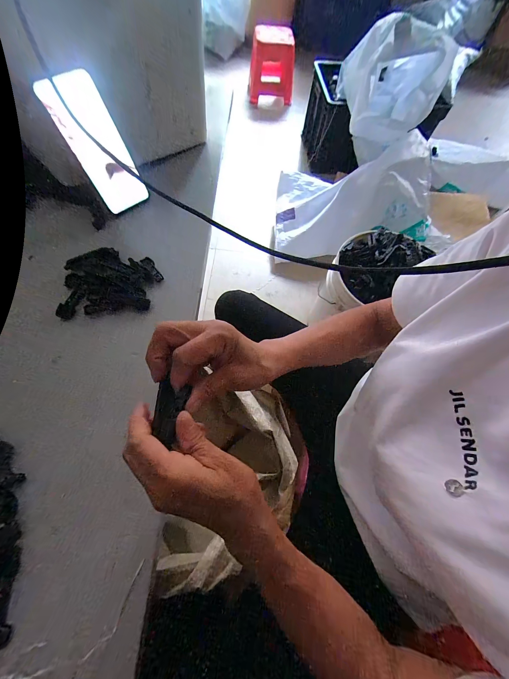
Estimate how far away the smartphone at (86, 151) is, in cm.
36.9
